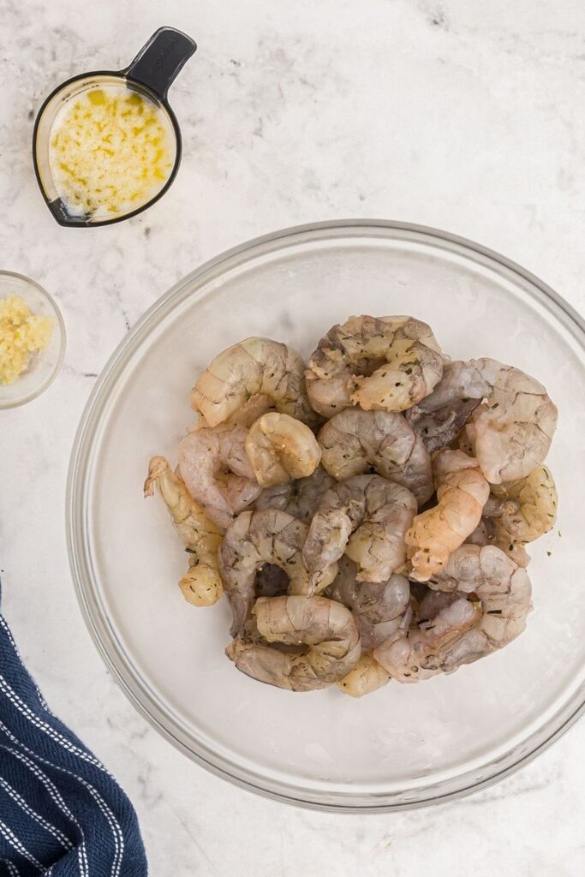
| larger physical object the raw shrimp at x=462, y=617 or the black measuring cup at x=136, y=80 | The black measuring cup |
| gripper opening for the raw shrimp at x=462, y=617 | 3.5 cm |
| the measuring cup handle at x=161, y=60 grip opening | 1.8 cm |
